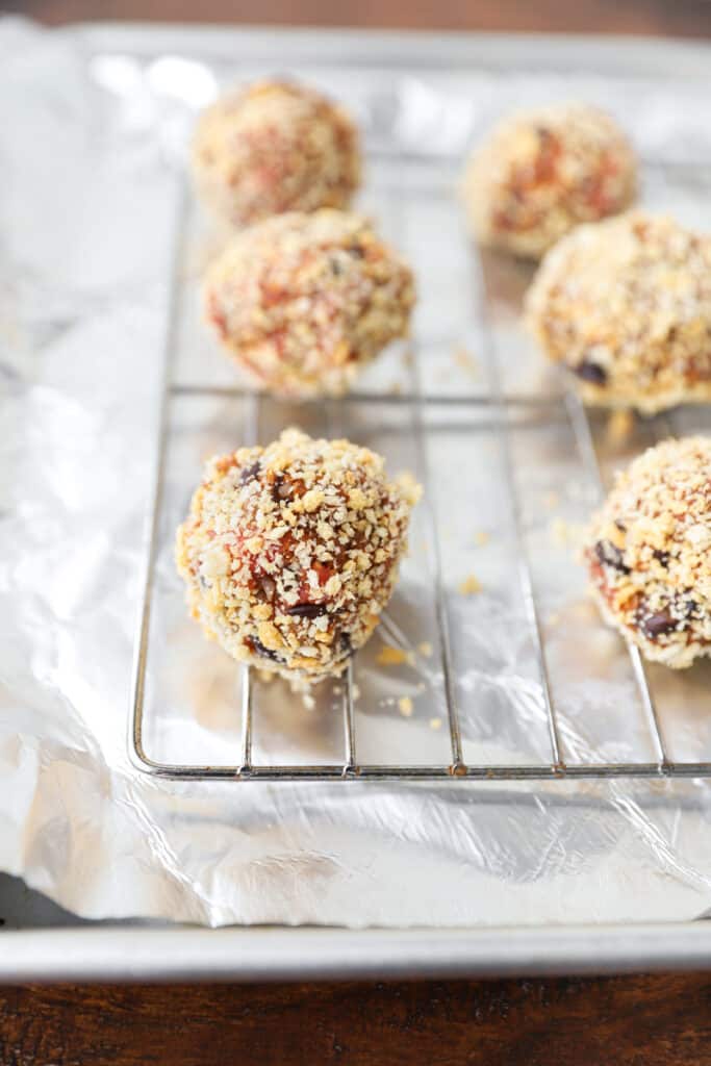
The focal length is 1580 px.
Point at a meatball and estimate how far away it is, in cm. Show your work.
Location: (294, 551)
Opposite edges: (242, 660), (349, 442)
Apparent span = sqrt((349 - 242)^2 + (660 - 442)^2) = 243 px
Actual span ≈ 5.2 cm
Depth = focal length * actual span / apparent span = 1580 * 5.2 / 243 = 33.8 cm
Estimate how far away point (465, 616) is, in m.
0.384
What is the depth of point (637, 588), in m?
0.352
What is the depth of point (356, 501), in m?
0.340
